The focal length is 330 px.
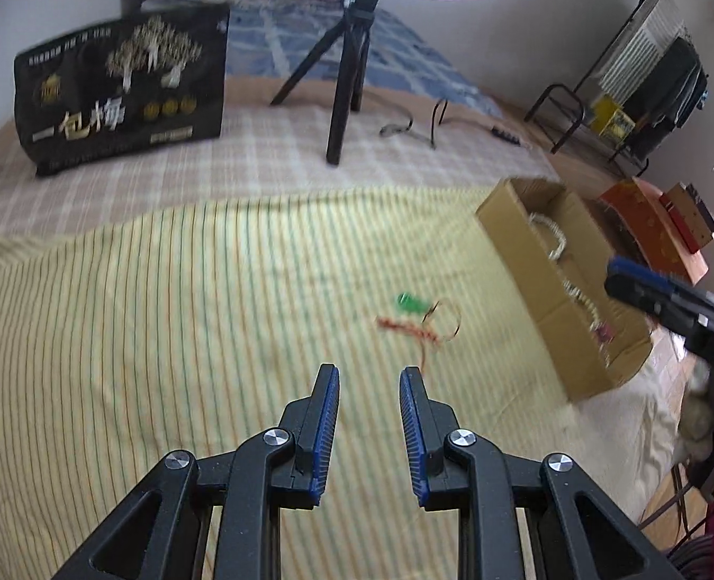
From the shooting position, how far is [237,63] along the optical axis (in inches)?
16.80

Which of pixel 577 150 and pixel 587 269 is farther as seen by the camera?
pixel 577 150

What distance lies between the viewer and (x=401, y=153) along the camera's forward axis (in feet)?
1.278

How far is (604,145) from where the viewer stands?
2.050 m

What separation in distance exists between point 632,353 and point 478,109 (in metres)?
0.599

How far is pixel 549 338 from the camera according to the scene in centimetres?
29.5

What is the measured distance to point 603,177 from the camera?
1819 mm

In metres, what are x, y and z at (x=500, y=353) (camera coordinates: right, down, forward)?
(0.132, 0.059, 0.278)

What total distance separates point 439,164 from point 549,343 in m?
0.267

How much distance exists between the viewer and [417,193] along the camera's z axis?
0.346 metres

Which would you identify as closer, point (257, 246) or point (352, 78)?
point (257, 246)

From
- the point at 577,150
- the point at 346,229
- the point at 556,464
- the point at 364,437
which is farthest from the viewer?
the point at 577,150

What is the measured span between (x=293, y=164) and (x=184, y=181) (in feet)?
0.378

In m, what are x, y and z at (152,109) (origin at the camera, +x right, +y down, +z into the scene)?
(-0.203, -0.178, 0.239)

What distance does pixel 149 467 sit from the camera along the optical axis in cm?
15.2

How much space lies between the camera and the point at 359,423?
0.212 metres

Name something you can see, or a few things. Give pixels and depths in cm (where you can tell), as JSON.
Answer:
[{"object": "red cord necklace", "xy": [413, 329]}, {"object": "metal rack", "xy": [579, 103]}, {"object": "green pendant", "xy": [409, 301], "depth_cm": 27.5}, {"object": "black snack bag", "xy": [122, 85]}, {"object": "yellow striped cloth", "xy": [154, 329], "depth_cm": 19.6}]

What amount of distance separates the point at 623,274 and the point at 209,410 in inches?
10.64
